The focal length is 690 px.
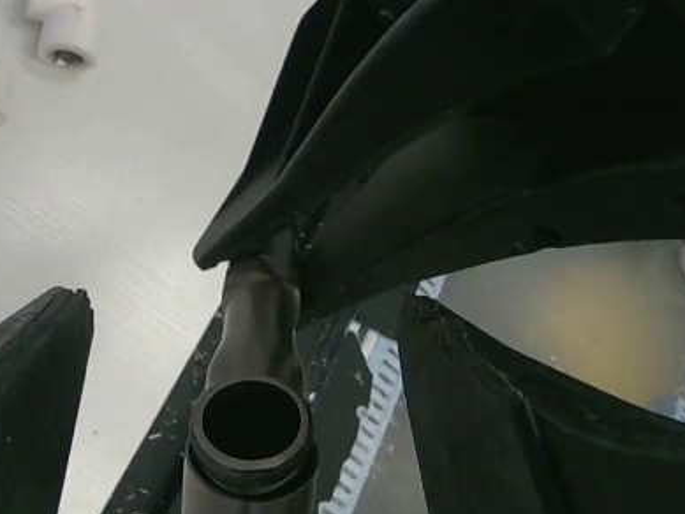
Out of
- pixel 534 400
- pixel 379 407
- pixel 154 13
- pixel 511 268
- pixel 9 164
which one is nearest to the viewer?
pixel 534 400

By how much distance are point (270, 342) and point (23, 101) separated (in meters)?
0.352

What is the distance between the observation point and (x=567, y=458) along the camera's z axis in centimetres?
7.3

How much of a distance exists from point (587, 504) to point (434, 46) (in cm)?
7.7

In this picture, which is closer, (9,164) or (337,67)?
(337,67)

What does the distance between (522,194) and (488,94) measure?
0.027m

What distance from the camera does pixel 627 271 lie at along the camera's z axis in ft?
2.571

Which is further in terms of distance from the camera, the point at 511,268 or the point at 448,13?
the point at 511,268

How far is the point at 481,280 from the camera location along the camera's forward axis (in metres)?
0.640

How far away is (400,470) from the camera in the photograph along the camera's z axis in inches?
21.31

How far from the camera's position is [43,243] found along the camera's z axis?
405mm

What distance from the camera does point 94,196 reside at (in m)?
0.431

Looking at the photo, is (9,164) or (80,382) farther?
(9,164)

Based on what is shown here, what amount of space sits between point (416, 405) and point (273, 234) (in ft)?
0.182

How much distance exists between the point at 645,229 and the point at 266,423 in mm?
77

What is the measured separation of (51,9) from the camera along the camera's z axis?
408 millimetres

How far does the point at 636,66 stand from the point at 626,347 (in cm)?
69.0

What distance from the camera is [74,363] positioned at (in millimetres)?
132

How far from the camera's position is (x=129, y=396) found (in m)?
0.422

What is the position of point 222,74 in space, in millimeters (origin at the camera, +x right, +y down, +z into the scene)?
(-91, -138, 511)

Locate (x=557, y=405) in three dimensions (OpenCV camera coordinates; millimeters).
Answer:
(25, 18, 87)

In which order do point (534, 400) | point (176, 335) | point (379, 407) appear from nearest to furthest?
point (534, 400), point (176, 335), point (379, 407)

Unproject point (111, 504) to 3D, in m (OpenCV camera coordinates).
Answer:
(-0.138, 0.147, 0.405)
